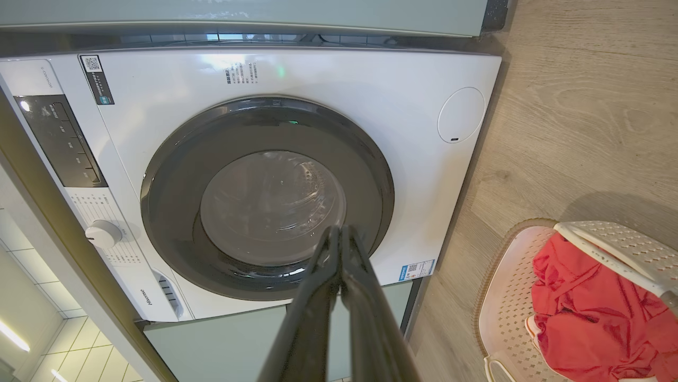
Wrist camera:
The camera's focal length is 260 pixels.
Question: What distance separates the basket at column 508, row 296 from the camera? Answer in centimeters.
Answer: About 45.4 centimeters

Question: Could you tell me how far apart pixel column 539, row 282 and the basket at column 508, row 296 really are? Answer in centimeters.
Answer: About 5.8 centimeters

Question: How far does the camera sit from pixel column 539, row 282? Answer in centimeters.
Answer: About 42.3 centimeters

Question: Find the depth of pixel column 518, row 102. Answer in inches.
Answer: About 19.9 inches

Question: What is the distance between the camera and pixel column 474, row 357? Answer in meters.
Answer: About 0.689 meters

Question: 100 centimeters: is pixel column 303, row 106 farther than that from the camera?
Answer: Nope

